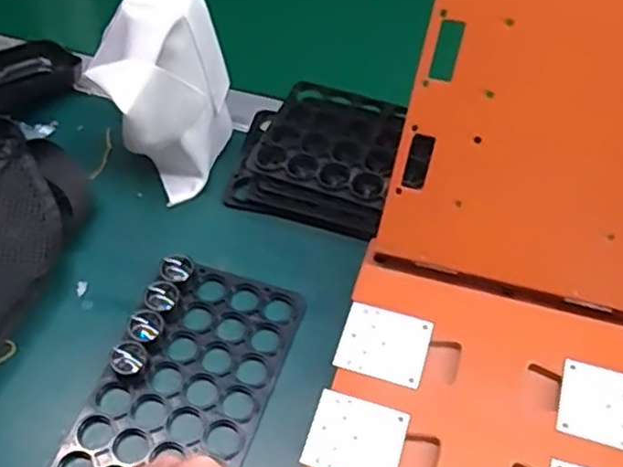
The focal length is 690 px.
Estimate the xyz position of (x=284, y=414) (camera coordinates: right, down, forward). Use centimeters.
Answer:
(-1.6, 10.6, 39.7)

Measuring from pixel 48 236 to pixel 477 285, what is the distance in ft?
0.917

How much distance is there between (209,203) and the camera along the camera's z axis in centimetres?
50.2

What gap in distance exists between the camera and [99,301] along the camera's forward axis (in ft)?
1.463

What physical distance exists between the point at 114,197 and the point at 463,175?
0.242 meters

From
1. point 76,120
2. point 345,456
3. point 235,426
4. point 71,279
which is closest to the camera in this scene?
point 345,456

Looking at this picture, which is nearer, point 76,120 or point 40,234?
point 40,234

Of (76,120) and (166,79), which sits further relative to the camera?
(76,120)

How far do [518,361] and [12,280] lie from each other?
1.020 feet

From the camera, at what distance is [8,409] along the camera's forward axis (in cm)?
39.0

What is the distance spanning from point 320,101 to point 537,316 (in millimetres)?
228

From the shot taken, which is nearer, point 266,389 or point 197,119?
point 266,389

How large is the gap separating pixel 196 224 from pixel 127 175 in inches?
2.69

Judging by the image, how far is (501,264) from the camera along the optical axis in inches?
16.01

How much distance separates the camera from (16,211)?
1.477 feet

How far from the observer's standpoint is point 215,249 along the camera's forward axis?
19.00 inches

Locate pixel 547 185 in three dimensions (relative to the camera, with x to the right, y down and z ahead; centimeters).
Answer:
(12.6, -2.4, 39.3)

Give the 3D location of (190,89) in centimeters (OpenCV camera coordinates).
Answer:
(-8.1, -9.5, 46.1)

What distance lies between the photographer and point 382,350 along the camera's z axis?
1.277 feet

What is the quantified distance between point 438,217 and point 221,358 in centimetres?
15.3

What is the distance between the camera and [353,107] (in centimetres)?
53.4

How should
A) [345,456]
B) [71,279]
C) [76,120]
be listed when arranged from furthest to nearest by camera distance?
[76,120], [71,279], [345,456]

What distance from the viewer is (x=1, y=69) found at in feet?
1.809
